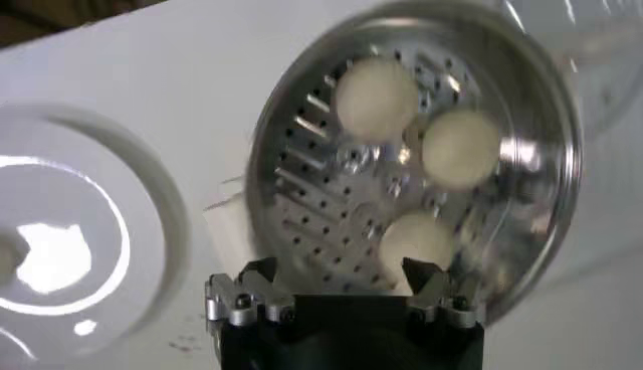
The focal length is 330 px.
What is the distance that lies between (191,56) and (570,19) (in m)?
0.586

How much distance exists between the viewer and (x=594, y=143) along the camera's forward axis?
23.17 inches

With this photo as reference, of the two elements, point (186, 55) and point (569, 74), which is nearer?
point (186, 55)

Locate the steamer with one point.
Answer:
(301,151)

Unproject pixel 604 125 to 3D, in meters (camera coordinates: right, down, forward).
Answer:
(0.502, -0.110, 0.587)

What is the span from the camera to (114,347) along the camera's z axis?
0.447 m

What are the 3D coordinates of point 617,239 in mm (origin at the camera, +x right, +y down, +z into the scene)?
(433, 79, 484)

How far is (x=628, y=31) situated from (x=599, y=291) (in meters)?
0.447

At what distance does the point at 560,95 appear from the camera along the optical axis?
315mm

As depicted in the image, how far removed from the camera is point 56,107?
1.262ft

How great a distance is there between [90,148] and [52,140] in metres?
0.041

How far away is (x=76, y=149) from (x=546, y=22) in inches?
27.49

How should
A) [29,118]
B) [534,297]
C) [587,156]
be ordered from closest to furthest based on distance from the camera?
[29,118], [534,297], [587,156]

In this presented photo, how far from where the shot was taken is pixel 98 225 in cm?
41.3

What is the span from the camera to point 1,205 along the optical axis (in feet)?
1.264

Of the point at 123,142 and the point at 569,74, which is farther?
the point at 569,74

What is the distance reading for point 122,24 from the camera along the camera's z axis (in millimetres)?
385

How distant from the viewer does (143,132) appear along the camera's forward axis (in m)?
0.410
